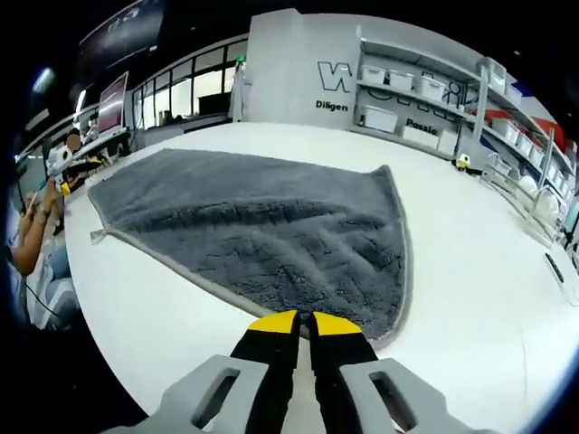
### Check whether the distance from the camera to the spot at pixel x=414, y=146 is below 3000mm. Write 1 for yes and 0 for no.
1

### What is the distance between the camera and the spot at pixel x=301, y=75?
I'd say 84.0in.

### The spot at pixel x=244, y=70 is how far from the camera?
Roughly 83.3in.

